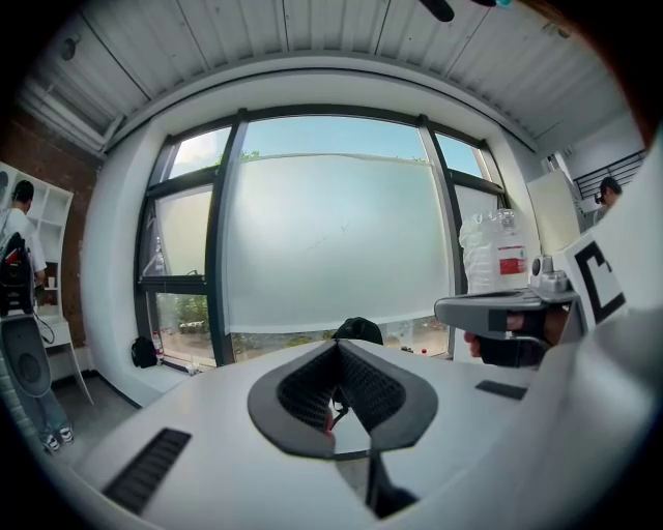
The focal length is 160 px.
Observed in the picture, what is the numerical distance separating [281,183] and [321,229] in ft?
1.431

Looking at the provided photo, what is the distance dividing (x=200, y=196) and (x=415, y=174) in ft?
5.621

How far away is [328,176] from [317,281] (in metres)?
0.720

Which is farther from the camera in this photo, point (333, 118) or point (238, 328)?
point (333, 118)

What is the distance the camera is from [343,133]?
3.449ft

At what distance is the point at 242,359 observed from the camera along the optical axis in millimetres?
896

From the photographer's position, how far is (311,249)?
0.964 m

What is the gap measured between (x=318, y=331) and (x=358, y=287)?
0.385m

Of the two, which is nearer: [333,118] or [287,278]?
[287,278]

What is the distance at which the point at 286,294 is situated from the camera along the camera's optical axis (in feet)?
3.062

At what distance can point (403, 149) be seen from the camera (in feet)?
3.544

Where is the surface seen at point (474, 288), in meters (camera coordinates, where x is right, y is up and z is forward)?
(0.573, -0.102, 0.502)

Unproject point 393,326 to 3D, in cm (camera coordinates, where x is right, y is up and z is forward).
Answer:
(42.5, -45.0, 102.2)

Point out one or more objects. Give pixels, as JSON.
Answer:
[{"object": "red label", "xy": [512, 266]}]

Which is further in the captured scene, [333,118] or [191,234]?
[333,118]

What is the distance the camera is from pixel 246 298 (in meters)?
0.914

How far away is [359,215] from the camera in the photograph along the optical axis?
1003 mm

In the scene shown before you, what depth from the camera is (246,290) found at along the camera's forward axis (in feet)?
3.011
